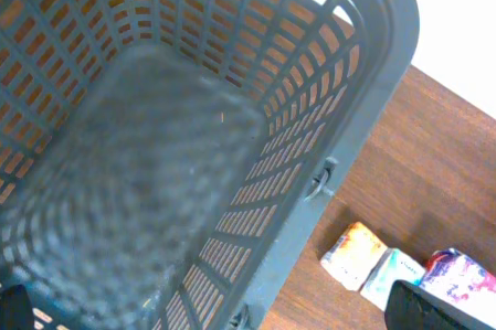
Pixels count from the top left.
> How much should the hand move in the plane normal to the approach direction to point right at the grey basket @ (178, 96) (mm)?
45 left and 44 down
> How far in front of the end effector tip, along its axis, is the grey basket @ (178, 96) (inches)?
16.1
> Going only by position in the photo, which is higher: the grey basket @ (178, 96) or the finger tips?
the grey basket @ (178, 96)
